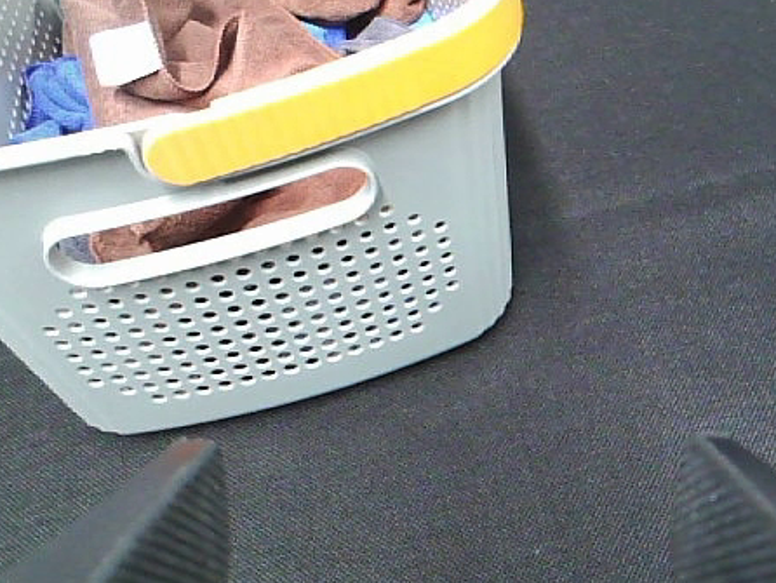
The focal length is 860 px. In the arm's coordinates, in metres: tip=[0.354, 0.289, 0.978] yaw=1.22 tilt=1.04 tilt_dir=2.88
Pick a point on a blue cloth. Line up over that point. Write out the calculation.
Blue cloth: at (53, 93)
Spot straight below the gripper: below the image
Error right in the image ≈ -0.243 m
Error up in the image ≈ 0.329 m
Image right, in the arm's axes = (cos(yaw), sin(yaw)) = (cos(1.22), sin(1.22)) = (0.344, 0.939)
Image up, in the arm's axes = (-sin(yaw), cos(yaw)) = (-0.939, 0.344)
Move = error right × image right + error up × image up = -0.243 × (0.344, 0.939) + 0.329 × (-0.939, 0.344) = (-0.393, -0.115) m
Target = tip + move = (0.354, 0.289) + (-0.393, -0.115) = (-0.039, 0.174) m
Length of the move = √((-0.393)² + (-0.115)²) = 0.409 m
Lined up already (within 0.02 m)? 0.409 ≥ 0.02, so no
